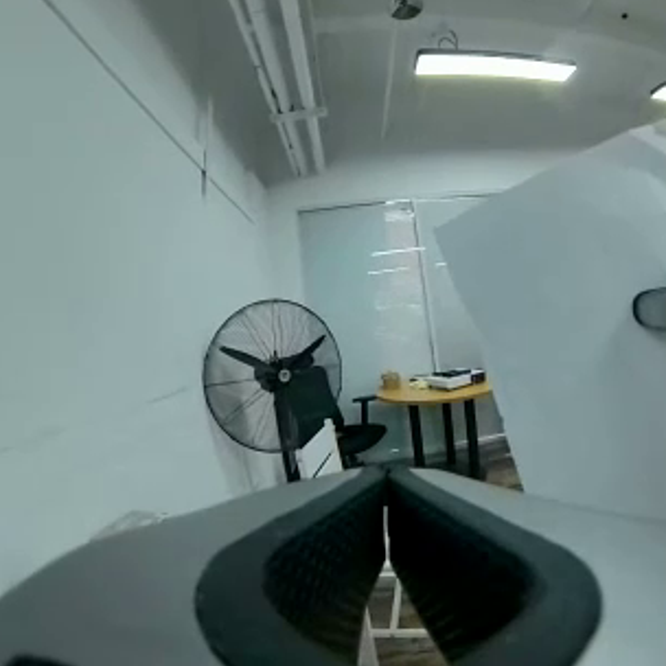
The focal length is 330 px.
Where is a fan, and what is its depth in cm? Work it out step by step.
Pixel: (274, 342)
Endpoints: (234, 439), (310, 311)
Size in the image = √((310 − 234)² + (439 − 311)²) = 149 px
Real size ≈ 78.0 cm
Depth = focal length × real size / size in the image = 330 × 78.0 / 149 = 172.8 cm
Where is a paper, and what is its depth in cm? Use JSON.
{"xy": [625, 417], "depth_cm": 19.3}
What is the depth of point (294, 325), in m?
1.769
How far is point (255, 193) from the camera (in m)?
2.645
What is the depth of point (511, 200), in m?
0.242
